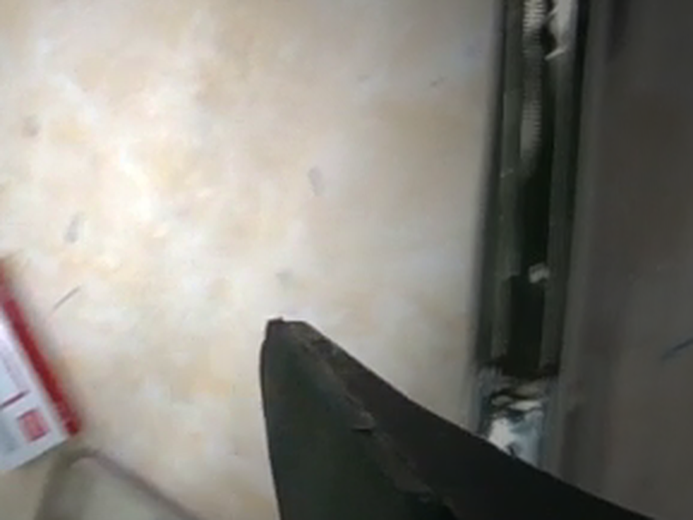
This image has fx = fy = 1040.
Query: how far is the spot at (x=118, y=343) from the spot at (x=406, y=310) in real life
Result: 10.1 centimetres
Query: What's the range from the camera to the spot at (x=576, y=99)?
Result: 24.8 centimetres
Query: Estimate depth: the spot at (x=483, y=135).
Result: 28.1 centimetres
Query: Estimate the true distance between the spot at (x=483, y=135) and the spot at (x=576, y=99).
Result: 3.7 centimetres
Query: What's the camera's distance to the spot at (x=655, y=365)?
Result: 27.8 centimetres
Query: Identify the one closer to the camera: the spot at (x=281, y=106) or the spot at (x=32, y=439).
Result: the spot at (x=281, y=106)
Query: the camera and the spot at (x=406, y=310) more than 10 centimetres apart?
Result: yes
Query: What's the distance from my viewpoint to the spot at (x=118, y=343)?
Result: 34.2 centimetres
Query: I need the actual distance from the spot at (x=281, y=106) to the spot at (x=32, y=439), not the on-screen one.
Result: 14.8 centimetres
